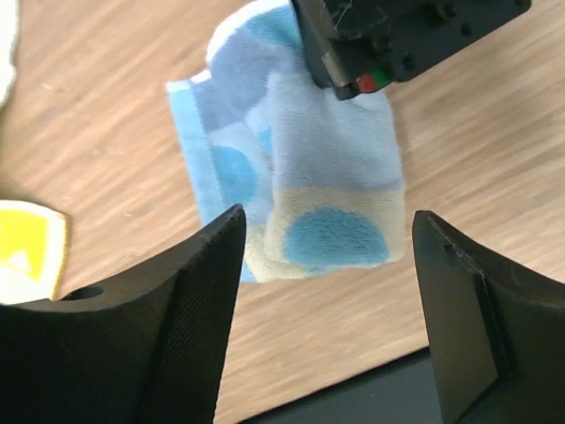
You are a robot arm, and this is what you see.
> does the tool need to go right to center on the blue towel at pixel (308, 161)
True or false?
False.
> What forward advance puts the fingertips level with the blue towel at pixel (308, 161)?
~3.8 cm.
